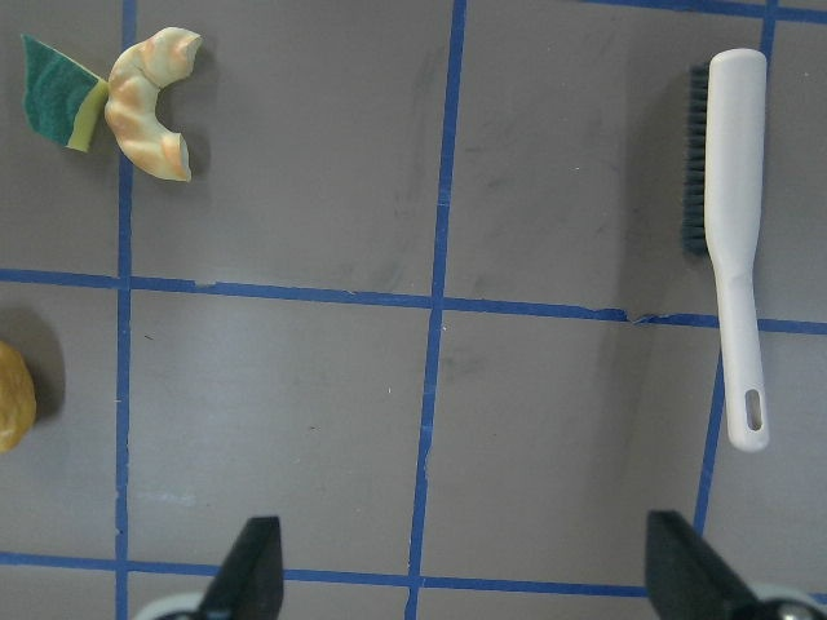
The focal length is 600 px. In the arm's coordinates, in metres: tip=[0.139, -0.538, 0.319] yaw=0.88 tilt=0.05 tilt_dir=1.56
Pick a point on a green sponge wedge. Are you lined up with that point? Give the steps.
Green sponge wedge: at (58, 94)
Where the gripper would land: (420, 354)
Error right in the image ≈ -0.252 m
Error up in the image ≈ 0.197 m
Image right, in the arm's axes = (cos(yaw), sin(yaw)) = (cos(0.88), sin(0.88)) = (0.637, 0.771)
Image up, in the arm's axes = (-sin(yaw), cos(yaw)) = (-0.771, 0.637)
Move = error right × image right + error up × image up = -0.252 × (0.637, 0.771) + 0.197 × (-0.771, 0.637) = (-0.312, -0.069) m
Target = tip + move = (0.139, -0.538) + (-0.312, -0.069) = (-0.173, -0.607) m
Distance to move = √((-0.312)² + (-0.069)²) = 0.320 m
Lined up (within 0.02 m)? 0.320 ≥ 0.02, so no
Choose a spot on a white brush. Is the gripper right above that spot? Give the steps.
White brush: at (730, 233)
Where the gripper would land: (420, 354)
Error right in the image ≈ 0.214 m
Error up in the image ≈ 0.089 m
Image right, in the arm's axes = (cos(yaw), sin(yaw)) = (cos(0.88), sin(0.88)) = (0.637, 0.771)
Image up, in the arm's axes = (-sin(yaw), cos(yaw)) = (-0.771, 0.637)
Move = error right × image right + error up × image up = 0.214 × (0.637, 0.771) + 0.089 × (-0.771, 0.637) = (0.068, 0.222) m
Target = tip + move = (0.139, -0.538) + (0.068, 0.222) = (0.207, -0.316) m
Distance to move = √(0.068² + 0.222²) = 0.232 m
Lined up (within 0.02 m)? 0.232 ≥ 0.02, so no
